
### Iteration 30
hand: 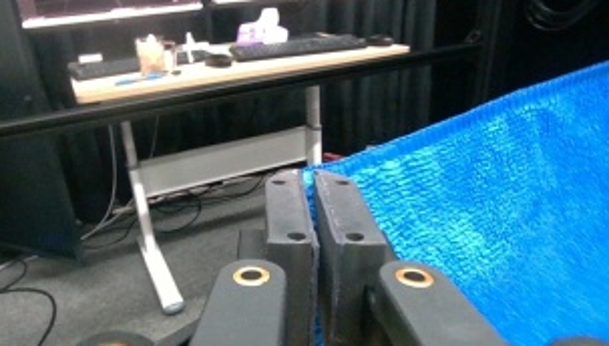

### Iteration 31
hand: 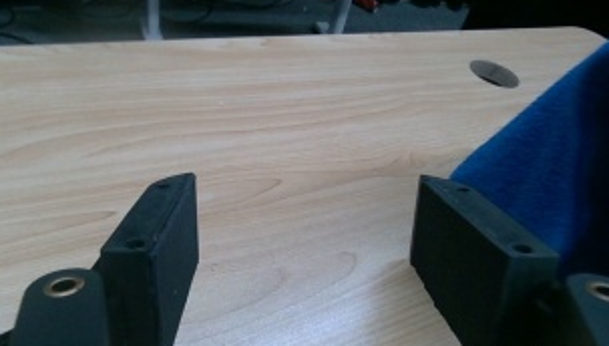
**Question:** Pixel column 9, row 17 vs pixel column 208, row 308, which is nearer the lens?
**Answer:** pixel column 208, row 308

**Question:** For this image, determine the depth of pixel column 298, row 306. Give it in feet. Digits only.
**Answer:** 0.7

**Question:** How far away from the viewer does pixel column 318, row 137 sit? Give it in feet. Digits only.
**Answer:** 1.0

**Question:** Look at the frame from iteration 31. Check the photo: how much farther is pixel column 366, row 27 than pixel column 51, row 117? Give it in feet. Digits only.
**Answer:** 6.1

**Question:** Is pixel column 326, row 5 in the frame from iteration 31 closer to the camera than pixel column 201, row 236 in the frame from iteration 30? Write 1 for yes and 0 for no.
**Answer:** 0

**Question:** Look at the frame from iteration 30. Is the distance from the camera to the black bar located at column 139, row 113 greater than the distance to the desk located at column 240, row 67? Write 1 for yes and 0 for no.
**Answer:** 0

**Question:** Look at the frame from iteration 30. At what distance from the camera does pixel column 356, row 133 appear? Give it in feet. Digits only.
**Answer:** 8.2

